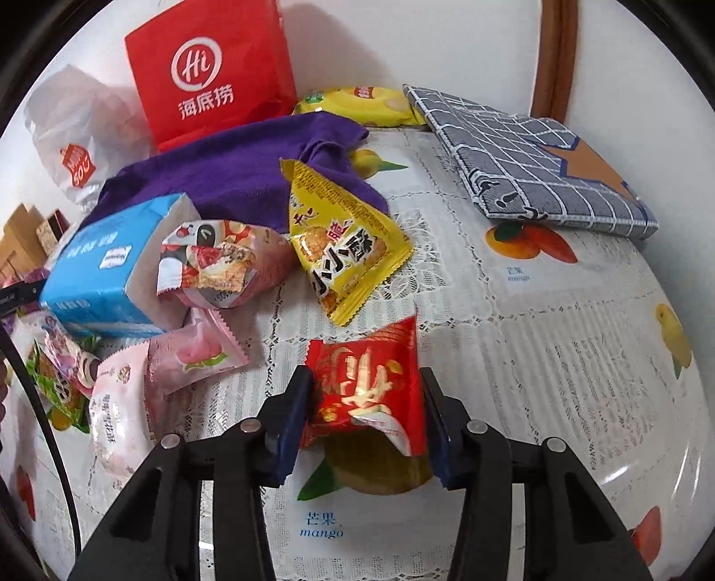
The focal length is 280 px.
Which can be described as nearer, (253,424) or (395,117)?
(253,424)

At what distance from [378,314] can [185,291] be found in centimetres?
9.7

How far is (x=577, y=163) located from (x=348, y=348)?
14.32 inches

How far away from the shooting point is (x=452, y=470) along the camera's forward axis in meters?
0.058

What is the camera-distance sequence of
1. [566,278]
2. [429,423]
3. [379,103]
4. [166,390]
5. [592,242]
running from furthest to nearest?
[379,103]
[592,242]
[566,278]
[166,390]
[429,423]

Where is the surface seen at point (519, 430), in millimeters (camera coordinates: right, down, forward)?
(75, 63, 99)

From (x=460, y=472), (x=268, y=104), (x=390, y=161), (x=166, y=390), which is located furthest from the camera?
(x=268, y=104)

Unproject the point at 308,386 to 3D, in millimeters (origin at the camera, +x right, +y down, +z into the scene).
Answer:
(-18, 35, 95)

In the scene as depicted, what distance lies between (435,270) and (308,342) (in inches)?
3.37

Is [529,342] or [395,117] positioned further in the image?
[395,117]

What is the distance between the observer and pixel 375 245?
0.485ft

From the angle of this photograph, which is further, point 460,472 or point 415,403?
point 415,403

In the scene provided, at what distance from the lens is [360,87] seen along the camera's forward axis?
0.345m

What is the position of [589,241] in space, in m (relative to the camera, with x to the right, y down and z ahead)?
(0.205, -0.047, 0.179)

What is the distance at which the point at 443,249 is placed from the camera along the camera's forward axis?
0.568ft

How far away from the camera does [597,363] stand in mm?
112

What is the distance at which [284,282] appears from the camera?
166 millimetres

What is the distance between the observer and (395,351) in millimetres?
97

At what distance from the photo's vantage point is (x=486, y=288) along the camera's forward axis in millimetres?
151

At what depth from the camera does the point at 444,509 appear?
0.260 feet

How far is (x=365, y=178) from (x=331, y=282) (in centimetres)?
13.7

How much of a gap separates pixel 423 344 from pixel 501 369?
1.67 inches

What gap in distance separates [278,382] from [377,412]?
0.063 m
